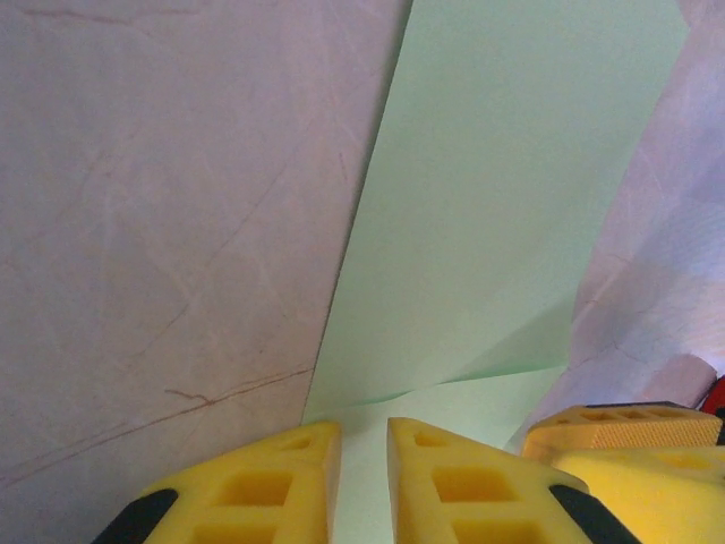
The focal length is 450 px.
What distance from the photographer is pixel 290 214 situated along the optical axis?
2.70 inches

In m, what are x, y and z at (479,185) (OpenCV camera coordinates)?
(0.026, -0.019, 0.094)

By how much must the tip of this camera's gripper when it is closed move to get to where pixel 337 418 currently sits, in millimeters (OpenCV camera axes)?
(-5, -5, -1)

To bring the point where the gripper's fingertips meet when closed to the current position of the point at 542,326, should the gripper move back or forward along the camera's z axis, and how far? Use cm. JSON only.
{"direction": "forward", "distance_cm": 4.3}

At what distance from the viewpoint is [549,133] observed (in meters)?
0.10

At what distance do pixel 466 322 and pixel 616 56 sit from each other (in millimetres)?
77

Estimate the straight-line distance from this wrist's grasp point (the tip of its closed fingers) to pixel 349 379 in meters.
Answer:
0.01

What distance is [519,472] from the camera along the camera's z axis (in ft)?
0.22

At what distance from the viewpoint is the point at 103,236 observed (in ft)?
0.18

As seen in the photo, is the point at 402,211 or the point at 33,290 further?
the point at 402,211

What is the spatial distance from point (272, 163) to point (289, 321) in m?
0.03

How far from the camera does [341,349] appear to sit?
0.09 m

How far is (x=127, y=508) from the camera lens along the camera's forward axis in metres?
0.06

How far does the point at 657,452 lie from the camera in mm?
118

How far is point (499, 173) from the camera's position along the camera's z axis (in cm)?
9.7

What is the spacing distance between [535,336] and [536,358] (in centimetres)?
1.0

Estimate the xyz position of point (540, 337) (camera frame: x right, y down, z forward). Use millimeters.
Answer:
(57, 20, 138)

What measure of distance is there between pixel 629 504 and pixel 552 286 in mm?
58

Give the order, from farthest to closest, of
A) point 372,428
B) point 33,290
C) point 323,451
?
point 372,428 > point 323,451 > point 33,290

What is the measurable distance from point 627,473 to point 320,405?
78 mm

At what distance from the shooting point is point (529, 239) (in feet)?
0.37

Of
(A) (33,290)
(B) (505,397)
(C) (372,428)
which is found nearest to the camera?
(A) (33,290)

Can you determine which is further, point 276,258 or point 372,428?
point 372,428

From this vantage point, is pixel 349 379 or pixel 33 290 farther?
pixel 349 379

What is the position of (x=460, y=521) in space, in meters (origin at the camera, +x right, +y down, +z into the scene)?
(0.014, 0.032, 0.058)

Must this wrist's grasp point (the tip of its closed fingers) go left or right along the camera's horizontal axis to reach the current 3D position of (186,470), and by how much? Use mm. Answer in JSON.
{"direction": "left", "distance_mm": 27}
